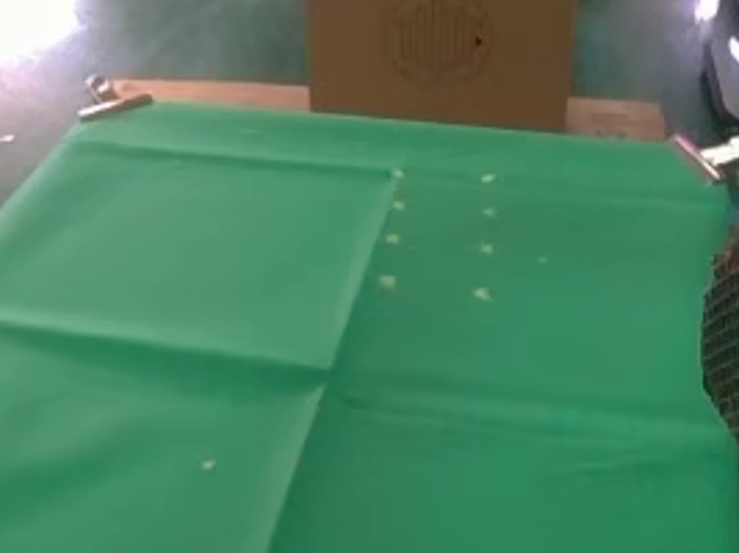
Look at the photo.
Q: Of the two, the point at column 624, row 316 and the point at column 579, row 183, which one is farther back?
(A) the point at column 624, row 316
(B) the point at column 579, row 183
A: (B) the point at column 579, row 183
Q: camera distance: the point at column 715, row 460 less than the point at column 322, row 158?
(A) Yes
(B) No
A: (A) Yes
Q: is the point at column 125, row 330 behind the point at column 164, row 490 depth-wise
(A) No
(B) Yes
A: (B) Yes
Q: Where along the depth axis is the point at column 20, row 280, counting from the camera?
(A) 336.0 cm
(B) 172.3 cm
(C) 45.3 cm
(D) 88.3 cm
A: (D) 88.3 cm
